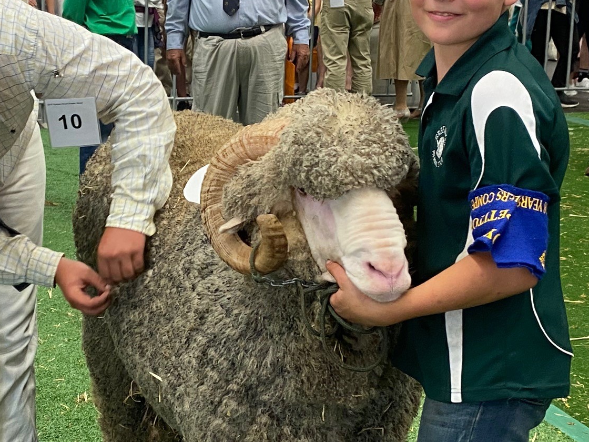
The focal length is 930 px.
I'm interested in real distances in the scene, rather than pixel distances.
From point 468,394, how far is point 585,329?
3.20 metres

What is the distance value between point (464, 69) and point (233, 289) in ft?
2.69

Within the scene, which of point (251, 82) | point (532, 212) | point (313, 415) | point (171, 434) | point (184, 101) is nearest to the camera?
point (532, 212)

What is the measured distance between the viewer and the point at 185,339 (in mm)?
2363

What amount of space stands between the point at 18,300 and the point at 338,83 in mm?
6655

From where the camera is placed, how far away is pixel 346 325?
6.14 ft

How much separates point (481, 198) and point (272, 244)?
0.44m

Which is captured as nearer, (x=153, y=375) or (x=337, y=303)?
(x=337, y=303)

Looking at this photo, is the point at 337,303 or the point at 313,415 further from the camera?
the point at 313,415

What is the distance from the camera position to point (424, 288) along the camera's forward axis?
169cm

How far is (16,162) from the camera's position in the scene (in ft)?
8.61

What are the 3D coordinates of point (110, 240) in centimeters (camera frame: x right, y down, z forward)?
(-48, 5, 240)

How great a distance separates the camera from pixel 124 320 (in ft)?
8.63

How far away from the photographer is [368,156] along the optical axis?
1750 mm

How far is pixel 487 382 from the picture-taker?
68.6 inches

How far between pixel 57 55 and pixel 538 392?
4.53 feet

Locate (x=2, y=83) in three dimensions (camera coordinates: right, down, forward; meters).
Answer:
(-0.73, -0.34, 2.28)

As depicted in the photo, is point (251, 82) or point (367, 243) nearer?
point (367, 243)

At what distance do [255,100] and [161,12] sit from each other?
11.6 ft

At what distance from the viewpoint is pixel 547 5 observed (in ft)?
38.6

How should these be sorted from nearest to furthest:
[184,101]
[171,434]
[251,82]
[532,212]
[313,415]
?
[532,212] → [313,415] → [171,434] → [251,82] → [184,101]

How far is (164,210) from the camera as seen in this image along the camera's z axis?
101 inches

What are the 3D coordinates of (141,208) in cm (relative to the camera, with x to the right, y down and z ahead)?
(-40, -3, 241)
